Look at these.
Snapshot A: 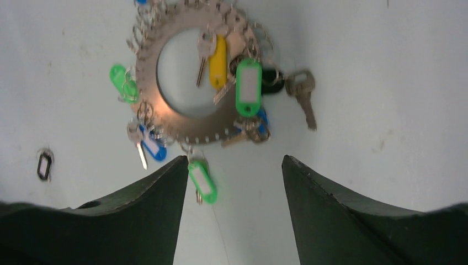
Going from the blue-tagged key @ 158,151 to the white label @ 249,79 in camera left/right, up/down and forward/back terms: 100 millimeters right, 67 millimeters up and 65 millimeters back.
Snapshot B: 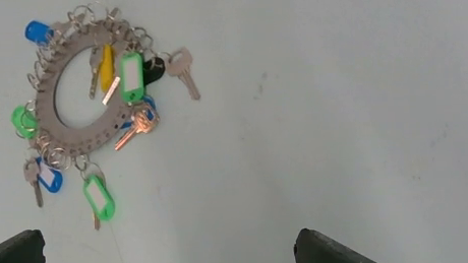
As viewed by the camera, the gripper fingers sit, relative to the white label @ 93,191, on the right.
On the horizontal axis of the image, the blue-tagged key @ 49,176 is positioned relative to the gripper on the left.
